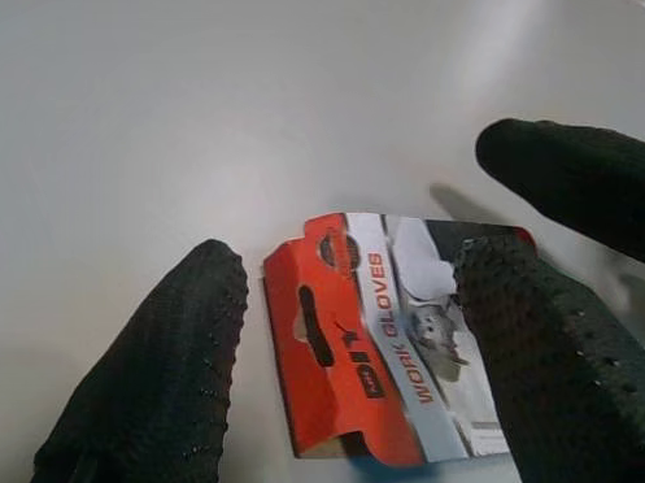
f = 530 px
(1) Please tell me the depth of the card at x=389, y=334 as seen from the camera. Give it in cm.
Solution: 14.6
